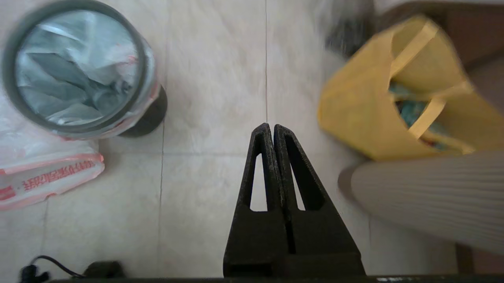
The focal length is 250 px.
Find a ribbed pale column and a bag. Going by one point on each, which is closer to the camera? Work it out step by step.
Ribbed pale column: pixel (438, 195), depth ≈ 40.0 cm
Bag: pixel (406, 56), depth ≈ 49.9 cm
Comparison: 40.0 < 49.9
Closer to the camera: ribbed pale column
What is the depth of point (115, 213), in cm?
70.3
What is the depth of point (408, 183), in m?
0.469
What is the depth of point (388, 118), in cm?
48.9
